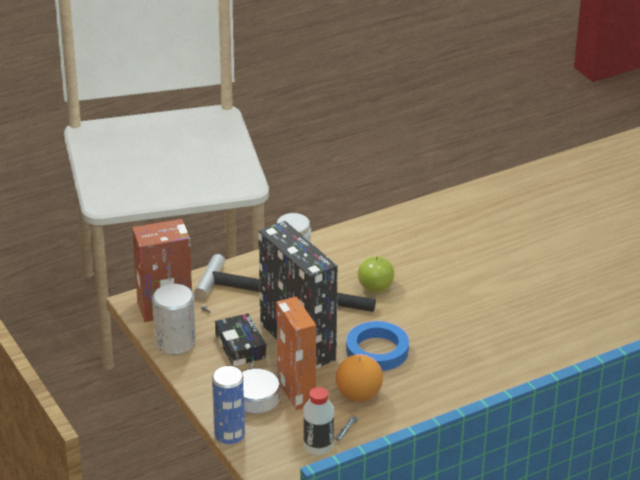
Quick one: depth of pixel (388, 358) (feet)? Just the number.
11

Quick one: depth of the can at (174, 319) (feet)? Just the number.
11

Quick one: depth of the box at (296, 351) (feet)? Just the number.
10

Quick one: depth of pixel (159, 349) (feet)? Just the number.
11

Quick one: depth of pixel (187, 282) (feet)? Just the number.
11

